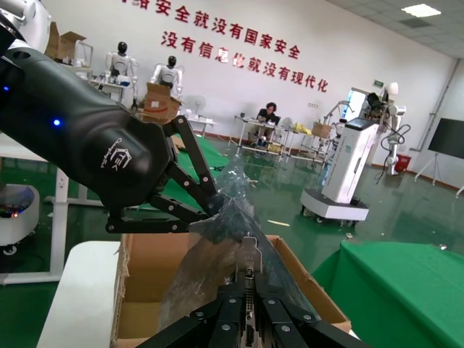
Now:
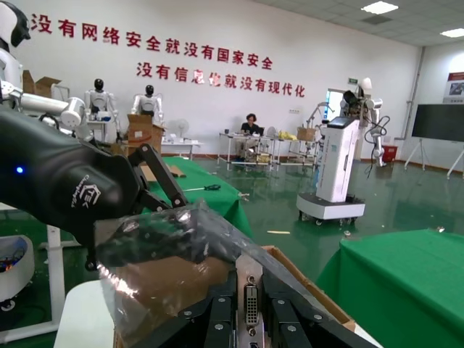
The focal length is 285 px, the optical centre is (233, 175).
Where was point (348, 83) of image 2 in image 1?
[373, 84]
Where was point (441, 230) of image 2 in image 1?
[443, 247]
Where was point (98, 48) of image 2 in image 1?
[127, 10]
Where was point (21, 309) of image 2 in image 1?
[21, 255]
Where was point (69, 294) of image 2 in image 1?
[73, 250]
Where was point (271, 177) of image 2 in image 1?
[279, 167]
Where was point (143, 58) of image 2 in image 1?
[170, 27]
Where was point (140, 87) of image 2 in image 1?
[163, 56]
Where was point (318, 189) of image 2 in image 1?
[325, 187]
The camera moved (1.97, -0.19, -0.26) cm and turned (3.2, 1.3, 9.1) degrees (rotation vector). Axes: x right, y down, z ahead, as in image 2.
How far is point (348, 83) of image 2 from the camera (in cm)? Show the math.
Match in image 1: (373, 84)
Lens distortion: small
Corrected for the turn = (373, 84) rotated by (-3.2, -1.3, -9.1) degrees = (348, 82)
Parallax in y = 82 - 83 = -1 px, too small to triangulate
Estimated depth ~ 688.0 cm
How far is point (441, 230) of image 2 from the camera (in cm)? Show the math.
Match in image 1: (443, 247)
Lens distortion: small
Corrected for the turn = (443, 247) rotated by (-3.2, -1.3, -9.1) degrees = (446, 229)
Parallax in x = 446 - 441 = 5 px, too small to triangulate
Estimated depth ~ 129.5 cm
